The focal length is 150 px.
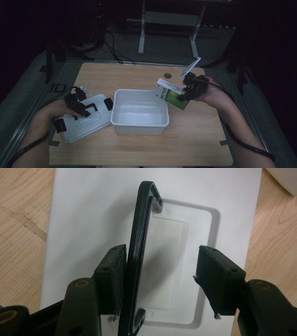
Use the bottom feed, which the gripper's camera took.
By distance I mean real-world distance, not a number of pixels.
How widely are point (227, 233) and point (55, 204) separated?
6.82 inches

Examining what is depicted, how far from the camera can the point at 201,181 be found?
5.96 inches

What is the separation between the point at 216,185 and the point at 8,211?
0.205m

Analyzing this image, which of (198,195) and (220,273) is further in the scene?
(198,195)

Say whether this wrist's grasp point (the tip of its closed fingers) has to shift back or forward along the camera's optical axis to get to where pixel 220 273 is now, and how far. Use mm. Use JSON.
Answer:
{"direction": "back", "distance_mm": 37}

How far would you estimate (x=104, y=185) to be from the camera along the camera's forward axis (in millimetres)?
145

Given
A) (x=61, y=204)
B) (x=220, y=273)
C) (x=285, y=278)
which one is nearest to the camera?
(x=220, y=273)

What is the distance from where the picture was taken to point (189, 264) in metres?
0.156

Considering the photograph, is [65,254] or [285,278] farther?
[285,278]

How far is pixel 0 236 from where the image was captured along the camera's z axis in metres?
0.146

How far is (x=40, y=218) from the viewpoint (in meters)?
0.147

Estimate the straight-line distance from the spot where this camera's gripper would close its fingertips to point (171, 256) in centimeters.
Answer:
4.4

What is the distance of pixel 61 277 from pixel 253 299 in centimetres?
15.7

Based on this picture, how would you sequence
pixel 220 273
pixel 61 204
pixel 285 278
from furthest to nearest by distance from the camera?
pixel 285 278
pixel 61 204
pixel 220 273

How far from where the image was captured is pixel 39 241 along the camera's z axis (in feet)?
0.488

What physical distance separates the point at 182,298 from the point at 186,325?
2.9 centimetres

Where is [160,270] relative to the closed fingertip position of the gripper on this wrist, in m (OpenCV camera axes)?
(0.002, 0.011, 0.041)

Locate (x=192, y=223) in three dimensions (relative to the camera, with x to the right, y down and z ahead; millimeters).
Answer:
(44, -30, 155)

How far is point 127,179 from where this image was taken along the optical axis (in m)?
0.146

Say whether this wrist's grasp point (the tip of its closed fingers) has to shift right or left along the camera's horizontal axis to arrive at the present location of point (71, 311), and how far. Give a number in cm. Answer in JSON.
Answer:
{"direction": "left", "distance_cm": 3.8}

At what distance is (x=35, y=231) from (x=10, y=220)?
0.079 feet

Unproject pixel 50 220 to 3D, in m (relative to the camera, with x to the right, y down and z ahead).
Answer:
(-0.093, -0.030, 0.144)

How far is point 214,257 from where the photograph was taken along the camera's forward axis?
0.085 m

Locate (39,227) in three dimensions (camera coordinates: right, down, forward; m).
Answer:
(-0.107, -0.024, 0.148)

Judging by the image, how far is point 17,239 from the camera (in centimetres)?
14.7

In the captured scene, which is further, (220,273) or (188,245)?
(188,245)

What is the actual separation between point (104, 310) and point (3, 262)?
0.465 ft
